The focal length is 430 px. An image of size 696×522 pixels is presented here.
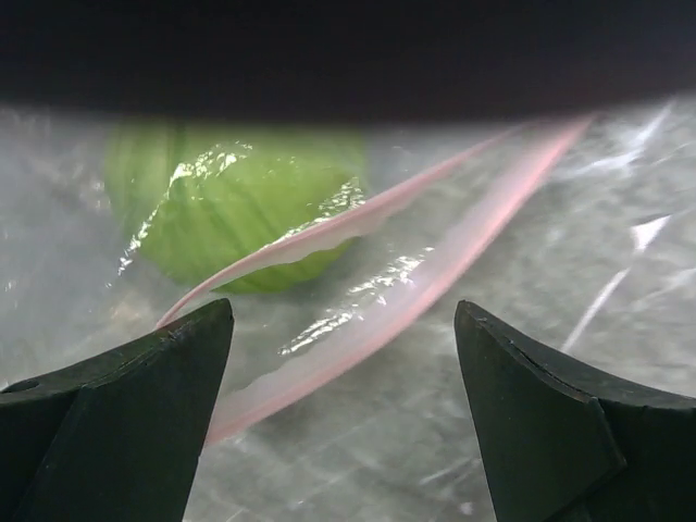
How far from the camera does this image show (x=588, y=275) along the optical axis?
0.695 feet

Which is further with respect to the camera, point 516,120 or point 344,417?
point 516,120

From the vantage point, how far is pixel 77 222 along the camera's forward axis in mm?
210

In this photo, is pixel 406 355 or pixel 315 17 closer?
pixel 406 355

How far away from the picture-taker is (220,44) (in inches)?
9.15

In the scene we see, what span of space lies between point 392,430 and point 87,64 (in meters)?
0.248

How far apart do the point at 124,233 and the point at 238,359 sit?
0.085 m

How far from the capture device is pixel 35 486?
0.063m

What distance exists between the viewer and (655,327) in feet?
0.682

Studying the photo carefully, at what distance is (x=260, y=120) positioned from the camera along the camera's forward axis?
0.727ft

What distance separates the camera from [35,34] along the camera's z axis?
9.08 inches

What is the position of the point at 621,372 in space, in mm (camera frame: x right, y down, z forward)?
(128, 55, 204)

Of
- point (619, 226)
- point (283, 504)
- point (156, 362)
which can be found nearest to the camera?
point (156, 362)

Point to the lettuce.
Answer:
(239, 207)

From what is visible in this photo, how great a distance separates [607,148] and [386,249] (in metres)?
0.131

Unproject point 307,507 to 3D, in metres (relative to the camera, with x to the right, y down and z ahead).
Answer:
(-0.022, 0.111, 0.189)

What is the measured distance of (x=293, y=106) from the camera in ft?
0.735

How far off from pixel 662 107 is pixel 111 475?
0.948 ft

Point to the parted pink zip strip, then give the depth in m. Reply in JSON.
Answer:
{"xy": [405, 194], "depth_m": 0.216}
